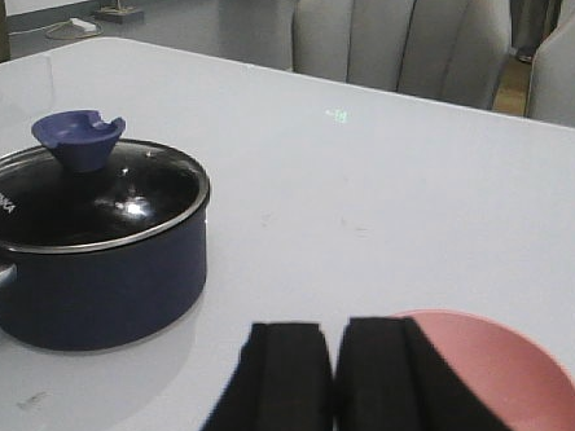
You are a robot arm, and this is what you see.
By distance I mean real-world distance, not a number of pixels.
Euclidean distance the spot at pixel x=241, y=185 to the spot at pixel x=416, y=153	8.8 inches
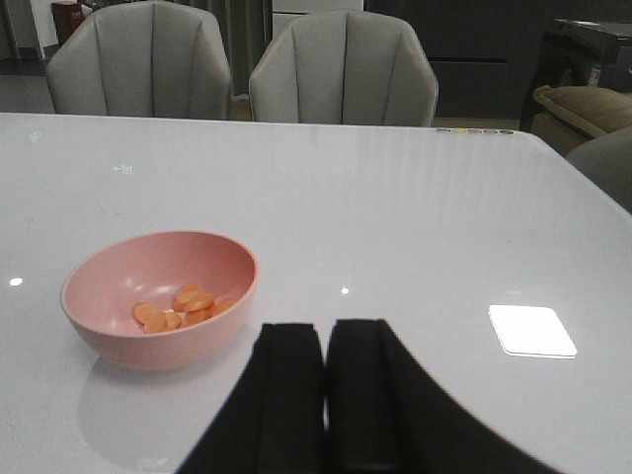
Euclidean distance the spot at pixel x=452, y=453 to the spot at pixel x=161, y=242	14.6 inches
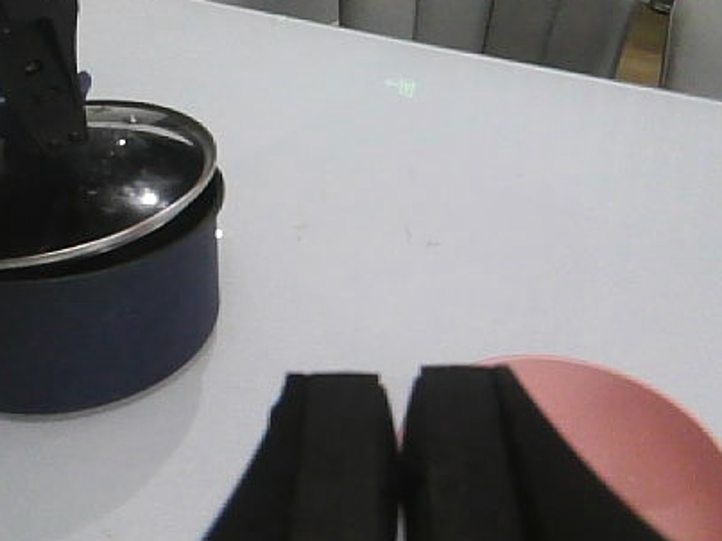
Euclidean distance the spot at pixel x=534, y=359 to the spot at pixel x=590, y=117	17.7 inches
